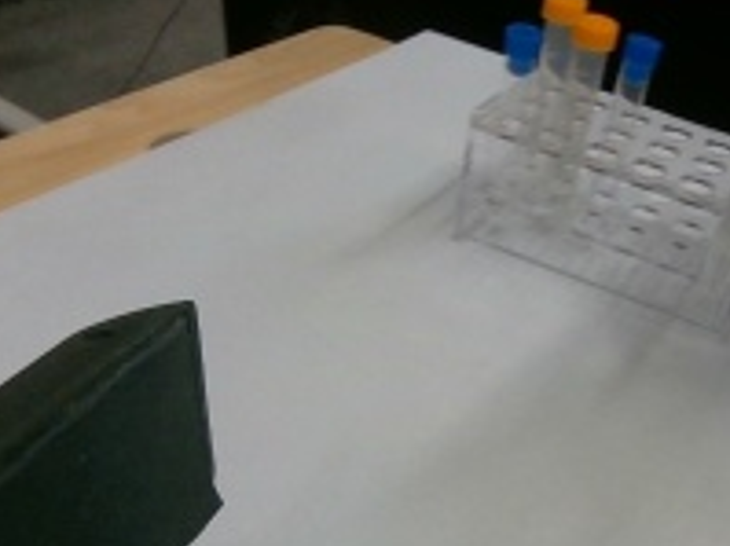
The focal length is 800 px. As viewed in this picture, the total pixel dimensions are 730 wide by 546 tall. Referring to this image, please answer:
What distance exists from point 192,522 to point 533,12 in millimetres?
1165

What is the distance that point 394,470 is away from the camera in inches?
11.92

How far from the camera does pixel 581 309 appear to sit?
38.5 centimetres

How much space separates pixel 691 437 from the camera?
1.041 feet

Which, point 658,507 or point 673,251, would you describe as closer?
point 658,507

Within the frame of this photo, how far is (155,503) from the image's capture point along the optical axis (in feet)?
0.274

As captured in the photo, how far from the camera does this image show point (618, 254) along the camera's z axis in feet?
1.259

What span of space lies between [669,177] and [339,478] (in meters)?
0.204

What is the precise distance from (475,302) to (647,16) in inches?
30.21

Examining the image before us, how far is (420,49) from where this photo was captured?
0.650 m

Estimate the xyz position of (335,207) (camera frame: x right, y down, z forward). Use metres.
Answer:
(-0.014, -0.036, 0.452)

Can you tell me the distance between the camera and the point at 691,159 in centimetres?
37.7

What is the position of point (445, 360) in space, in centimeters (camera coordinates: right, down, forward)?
(3.7, 3.9, 35.4)

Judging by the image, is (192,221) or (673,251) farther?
(192,221)

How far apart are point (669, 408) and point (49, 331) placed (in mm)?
266

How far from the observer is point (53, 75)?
202.7 centimetres

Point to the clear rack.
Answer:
(603,203)

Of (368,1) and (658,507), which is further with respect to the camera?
(368,1)
